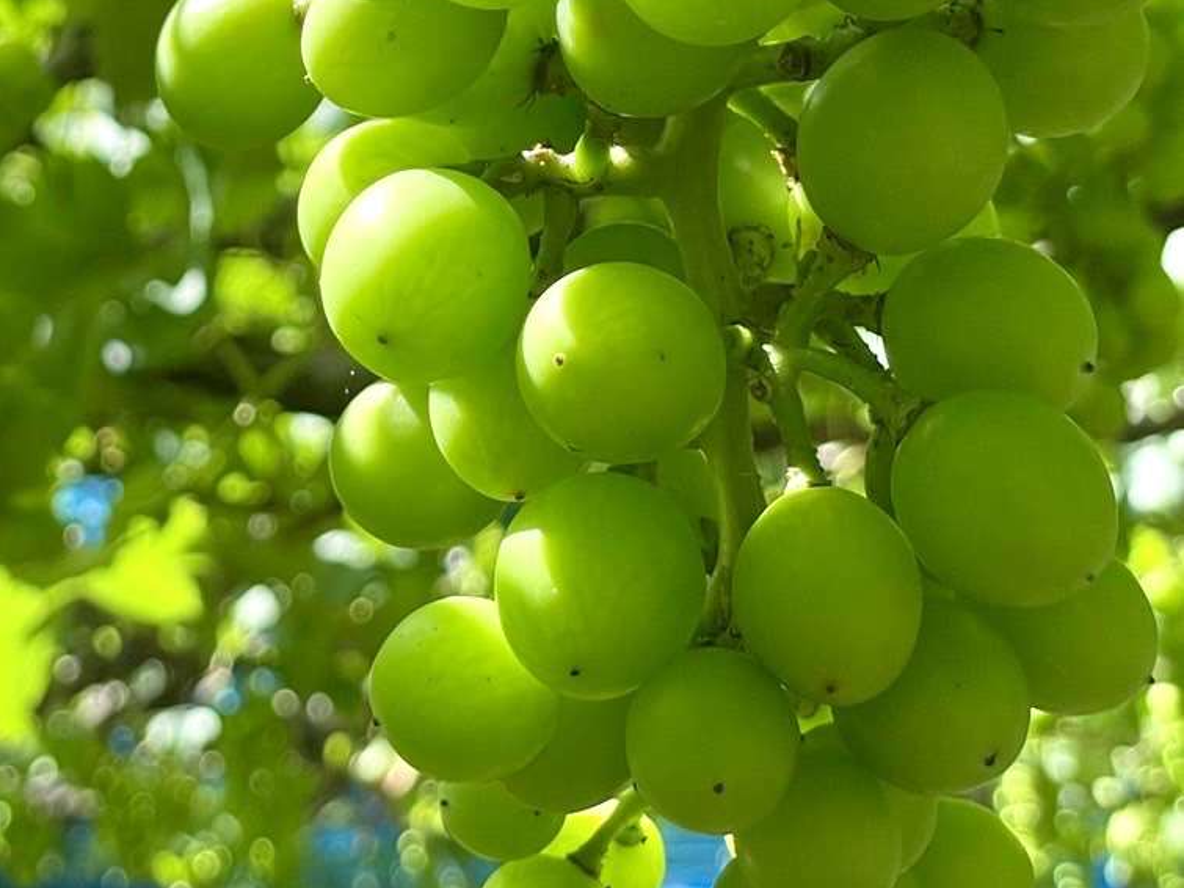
| width across the green grape at 598,584 | 2.2 centimeters |
| measured depth of the green grape at 598,584 | 34.7 centimeters |
